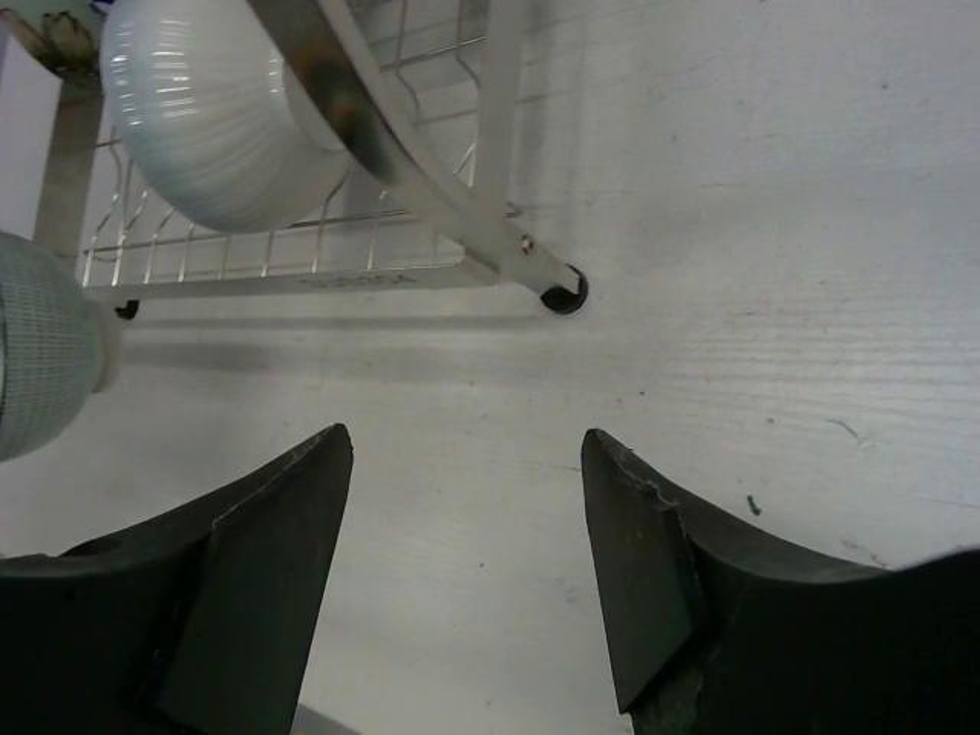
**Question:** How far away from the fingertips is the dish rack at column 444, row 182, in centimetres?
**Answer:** about 8.4 centimetres

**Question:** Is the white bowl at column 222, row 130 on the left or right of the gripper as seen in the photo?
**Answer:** left

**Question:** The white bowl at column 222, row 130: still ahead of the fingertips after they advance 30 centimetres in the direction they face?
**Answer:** no

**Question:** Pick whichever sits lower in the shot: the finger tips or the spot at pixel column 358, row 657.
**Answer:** the spot at pixel column 358, row 657

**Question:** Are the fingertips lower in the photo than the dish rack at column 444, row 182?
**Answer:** yes

